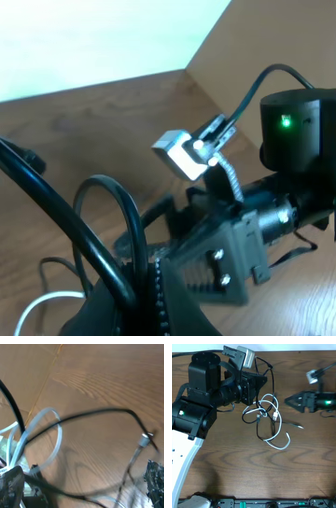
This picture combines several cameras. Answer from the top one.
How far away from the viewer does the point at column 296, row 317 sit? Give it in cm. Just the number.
64.9
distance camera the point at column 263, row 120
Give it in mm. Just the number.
262
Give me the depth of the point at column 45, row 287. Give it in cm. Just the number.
43.1
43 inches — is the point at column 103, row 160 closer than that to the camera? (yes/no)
yes
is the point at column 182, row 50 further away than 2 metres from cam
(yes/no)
no
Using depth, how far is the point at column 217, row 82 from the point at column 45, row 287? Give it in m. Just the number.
0.774
